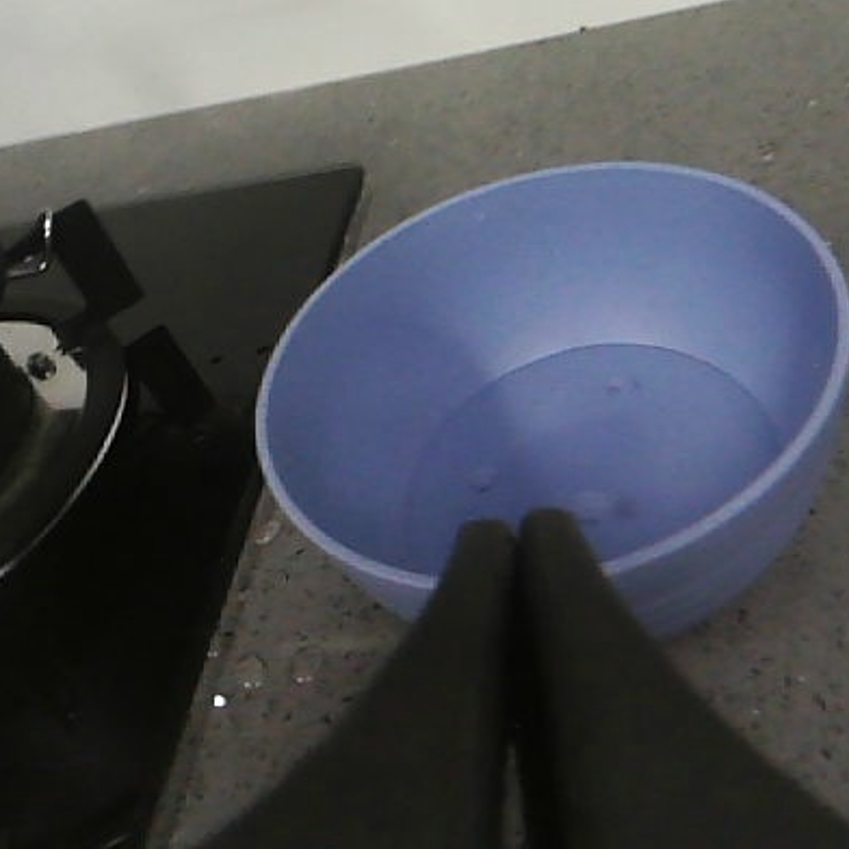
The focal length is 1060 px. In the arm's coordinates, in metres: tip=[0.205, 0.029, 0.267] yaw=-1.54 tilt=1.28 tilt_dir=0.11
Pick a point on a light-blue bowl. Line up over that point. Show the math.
Light-blue bowl: at (559, 382)
Spot straight below the gripper: below the picture
Gap right in the picture: about -0.022 m
Gap up in the picture: about 0.175 m
Picture right, in the arm's axes = (cos(yaw), sin(yaw)) = (cos(-1.54), sin(-1.54)) = (0.031, -1.000)
Picture up, in the arm's axes = (-sin(yaw), cos(yaw)) = (1.000, 0.031)
Move = gap right * picture right + gap up * picture up = -0.022 * (0.031, -1.000) + 0.175 * (1.000, 0.031) = (0.174, 0.027) m
Target = tip + move = (0.205, 0.029) + (0.174, 0.027) = (0.379, 0.056) m
Distance to move = sqrt(0.174^2 + 0.027^2) = 0.176 m
Lined up before the move (within 0.02 m)? 0.176 >= 0.02, so no
